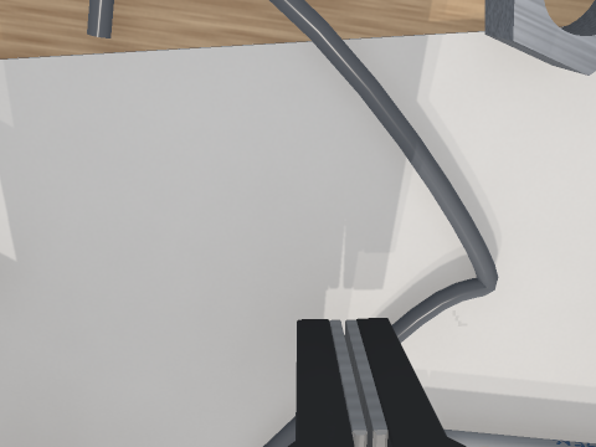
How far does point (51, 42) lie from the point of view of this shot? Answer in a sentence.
The picture puts point (51, 42) at a depth of 106 millimeters.
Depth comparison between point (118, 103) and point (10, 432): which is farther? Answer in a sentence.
Depth comparison of point (118, 103) and point (10, 432): the farther is point (10, 432).
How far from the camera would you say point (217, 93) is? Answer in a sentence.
Point (217, 93) sits 110 millimeters from the camera.
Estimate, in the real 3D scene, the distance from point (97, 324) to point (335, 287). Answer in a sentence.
The Euclidean distance from point (97, 324) to point (335, 287) measures 54 millimeters.
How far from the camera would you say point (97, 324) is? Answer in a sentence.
From the viewpoint of this photo, point (97, 324) is 128 millimeters away.
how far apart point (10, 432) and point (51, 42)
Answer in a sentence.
Taking depth into account, point (10, 432) and point (51, 42) are 94 millimeters apart.
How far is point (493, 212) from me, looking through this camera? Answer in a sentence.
In camera coordinates, point (493, 212) has a depth of 123 millimeters.
